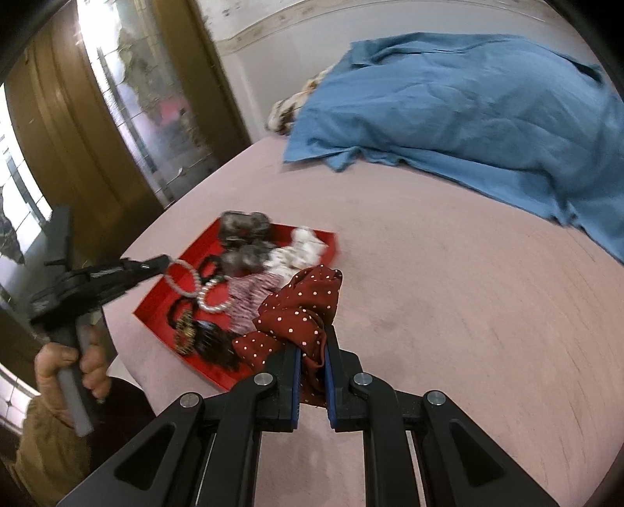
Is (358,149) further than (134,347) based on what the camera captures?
Yes

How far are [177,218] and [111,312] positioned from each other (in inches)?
11.91

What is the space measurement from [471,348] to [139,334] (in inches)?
18.69

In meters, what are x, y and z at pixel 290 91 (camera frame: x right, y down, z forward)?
(-0.082, -0.816, 0.878)

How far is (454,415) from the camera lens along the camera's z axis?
0.177ft

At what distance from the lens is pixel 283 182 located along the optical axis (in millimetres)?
532

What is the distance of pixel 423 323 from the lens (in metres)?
0.238

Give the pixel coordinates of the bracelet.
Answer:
(187, 279)

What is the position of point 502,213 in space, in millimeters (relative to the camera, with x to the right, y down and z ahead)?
(343, -98, 312)

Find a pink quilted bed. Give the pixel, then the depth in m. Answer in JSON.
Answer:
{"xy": [449, 304], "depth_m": 0.243}

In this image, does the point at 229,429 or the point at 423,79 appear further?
the point at 423,79

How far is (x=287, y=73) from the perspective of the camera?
0.803m

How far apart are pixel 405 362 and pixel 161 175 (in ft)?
3.670

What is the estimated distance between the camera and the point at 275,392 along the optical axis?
0.074m

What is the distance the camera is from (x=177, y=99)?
76.1cm

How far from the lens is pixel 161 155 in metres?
0.829

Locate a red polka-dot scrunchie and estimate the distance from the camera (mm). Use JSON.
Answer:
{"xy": [300, 308], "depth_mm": 127}

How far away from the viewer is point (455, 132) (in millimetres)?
361

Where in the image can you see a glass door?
(148, 98)

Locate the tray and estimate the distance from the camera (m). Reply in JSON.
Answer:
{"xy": [187, 254], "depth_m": 0.374}

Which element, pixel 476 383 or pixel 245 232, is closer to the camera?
pixel 476 383

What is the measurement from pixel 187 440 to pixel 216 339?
204 millimetres
